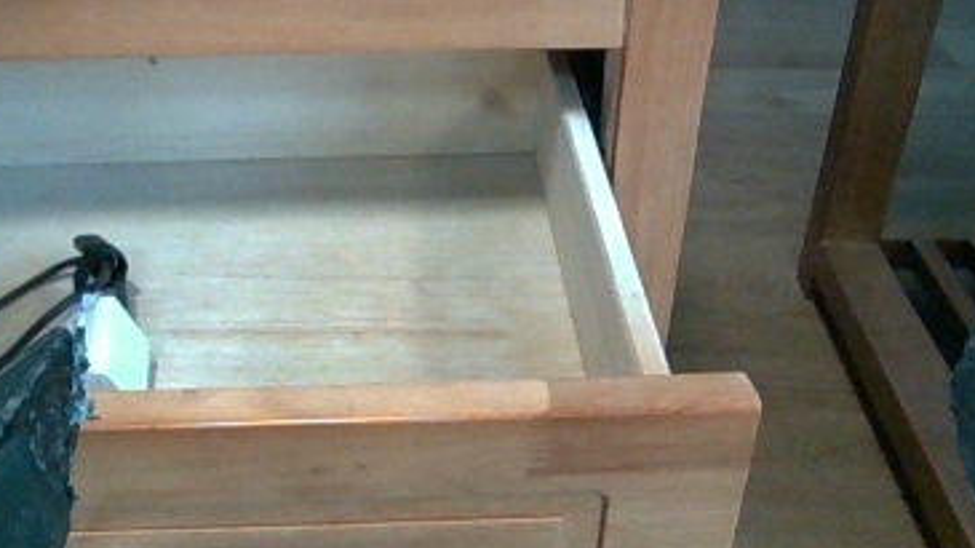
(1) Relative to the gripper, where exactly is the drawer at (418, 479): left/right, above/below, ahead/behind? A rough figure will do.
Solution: 0 in to the left, 6 in down, 5 in forward
